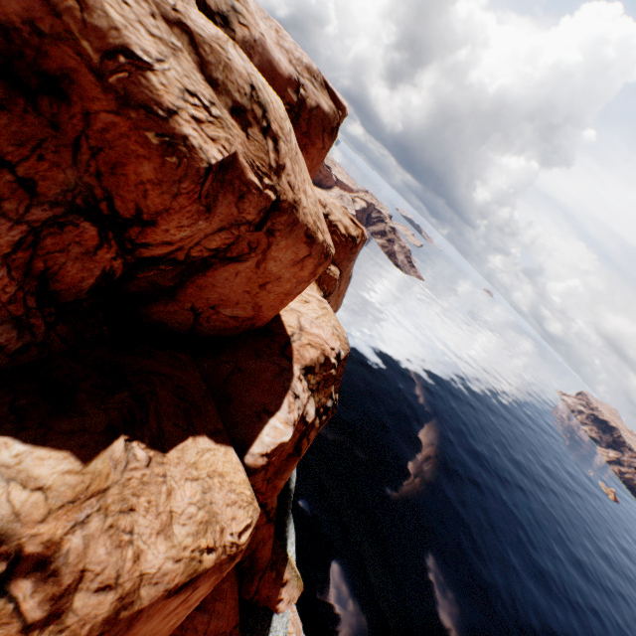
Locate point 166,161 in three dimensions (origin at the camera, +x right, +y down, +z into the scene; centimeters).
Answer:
(-447, -461, 938)

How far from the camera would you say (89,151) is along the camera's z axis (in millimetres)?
8922

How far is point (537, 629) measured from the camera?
139ft

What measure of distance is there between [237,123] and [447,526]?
53.5 m

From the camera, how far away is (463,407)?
78.1 meters

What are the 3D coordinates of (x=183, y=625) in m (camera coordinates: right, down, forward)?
(-6.83, 15.61, 16.14)

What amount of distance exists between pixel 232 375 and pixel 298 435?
6.03 m

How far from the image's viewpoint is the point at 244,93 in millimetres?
12562

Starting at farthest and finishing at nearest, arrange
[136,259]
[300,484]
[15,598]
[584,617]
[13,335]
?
[584,617] → [300,484] → [136,259] → [13,335] → [15,598]

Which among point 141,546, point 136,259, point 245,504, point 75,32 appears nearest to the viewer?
point 75,32

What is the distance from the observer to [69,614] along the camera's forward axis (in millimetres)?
7945

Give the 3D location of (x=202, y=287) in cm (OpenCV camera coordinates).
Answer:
(-586, -153, 1609)

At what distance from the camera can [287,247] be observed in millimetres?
17094

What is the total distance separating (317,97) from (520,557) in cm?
6913

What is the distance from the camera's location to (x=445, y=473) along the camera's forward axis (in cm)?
5338

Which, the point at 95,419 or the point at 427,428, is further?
the point at 427,428

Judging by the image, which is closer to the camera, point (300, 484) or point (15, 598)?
point (15, 598)

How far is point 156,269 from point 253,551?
69.0 ft

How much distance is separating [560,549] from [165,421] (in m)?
84.0

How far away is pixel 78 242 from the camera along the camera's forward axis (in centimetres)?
980

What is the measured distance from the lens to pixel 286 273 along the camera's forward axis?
61.2 feet

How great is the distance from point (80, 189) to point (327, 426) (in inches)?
1524

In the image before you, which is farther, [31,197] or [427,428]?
[427,428]
